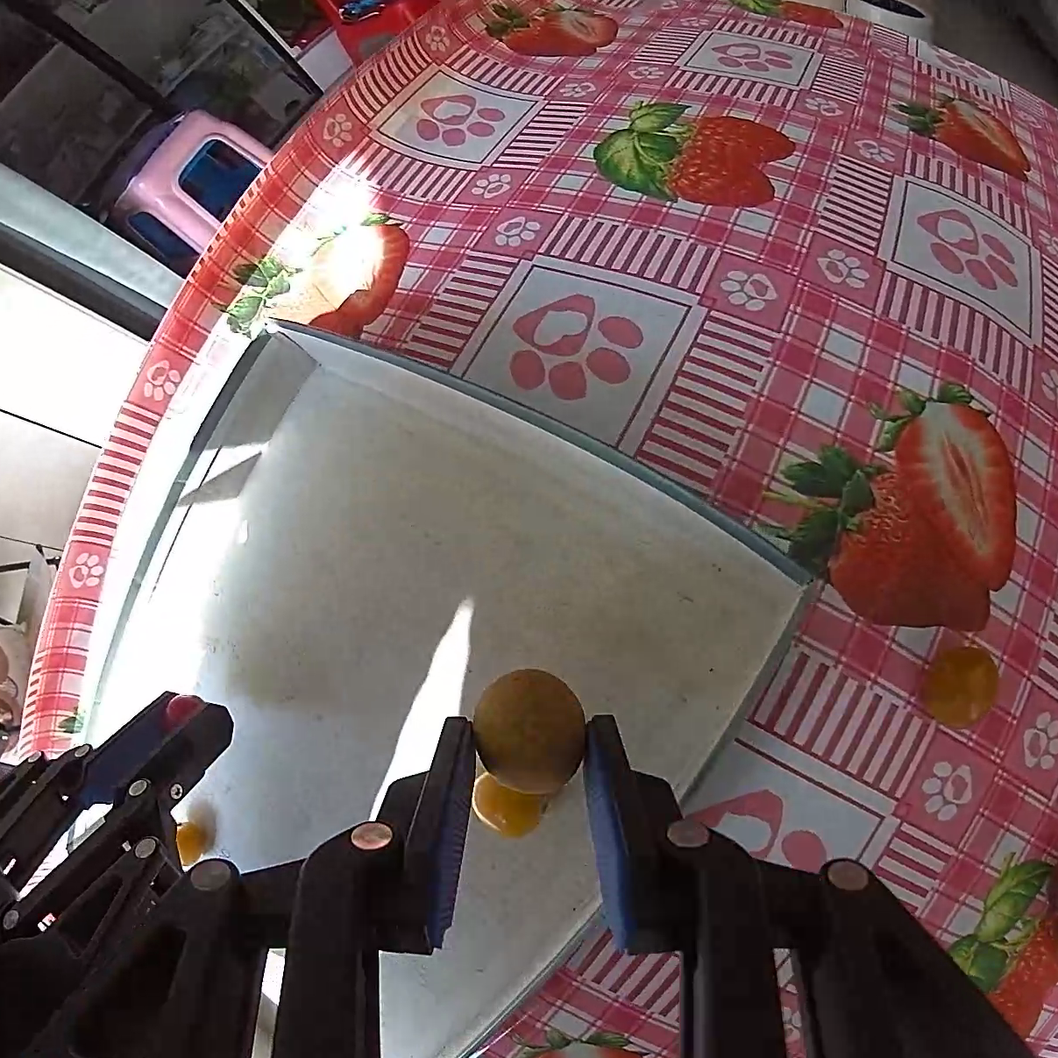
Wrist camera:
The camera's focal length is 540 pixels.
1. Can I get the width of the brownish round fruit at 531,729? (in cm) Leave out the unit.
2.4
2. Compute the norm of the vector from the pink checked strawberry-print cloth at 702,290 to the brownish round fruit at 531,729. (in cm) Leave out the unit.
15.7
